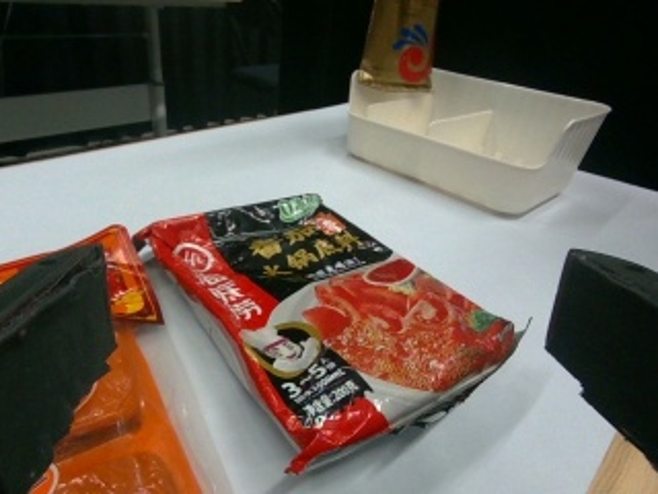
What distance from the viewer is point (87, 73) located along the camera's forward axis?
182.7 cm

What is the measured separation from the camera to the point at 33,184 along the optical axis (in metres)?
0.381

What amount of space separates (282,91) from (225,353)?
1563mm

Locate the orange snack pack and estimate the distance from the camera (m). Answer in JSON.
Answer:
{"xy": [130, 433], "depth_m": 0.173}

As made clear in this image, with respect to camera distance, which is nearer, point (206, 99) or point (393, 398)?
point (393, 398)

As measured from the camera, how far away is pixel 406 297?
0.799ft

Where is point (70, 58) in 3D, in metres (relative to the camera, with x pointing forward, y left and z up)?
(1.759, 1.073, 0.784)

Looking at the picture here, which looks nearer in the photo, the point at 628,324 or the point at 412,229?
the point at 628,324

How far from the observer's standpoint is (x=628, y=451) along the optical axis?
0.719 ft

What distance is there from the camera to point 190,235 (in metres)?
0.291

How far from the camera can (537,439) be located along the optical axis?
8.59 inches

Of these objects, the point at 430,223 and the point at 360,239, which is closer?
the point at 360,239

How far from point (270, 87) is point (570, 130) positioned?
1.561 metres

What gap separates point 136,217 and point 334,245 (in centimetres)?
17.0

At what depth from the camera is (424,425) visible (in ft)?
0.597

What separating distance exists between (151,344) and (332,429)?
12.3 cm

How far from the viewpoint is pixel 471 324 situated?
0.783 feet

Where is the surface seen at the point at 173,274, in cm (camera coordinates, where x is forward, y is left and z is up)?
(25.7, 9.2, -1.6)
